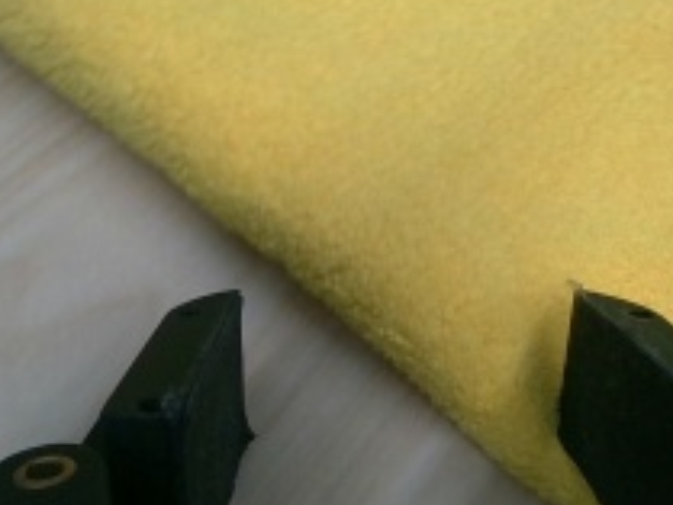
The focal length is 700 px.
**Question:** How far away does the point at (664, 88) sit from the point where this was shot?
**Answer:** Approximately 5.0 inches.

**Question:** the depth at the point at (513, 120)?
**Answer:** Approximately 4.7 inches.

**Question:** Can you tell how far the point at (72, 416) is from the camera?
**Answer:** Approximately 4.2 inches.

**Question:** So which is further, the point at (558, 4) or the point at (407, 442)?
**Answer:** The point at (558, 4).

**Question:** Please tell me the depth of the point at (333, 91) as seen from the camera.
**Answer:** Approximately 4.8 inches.

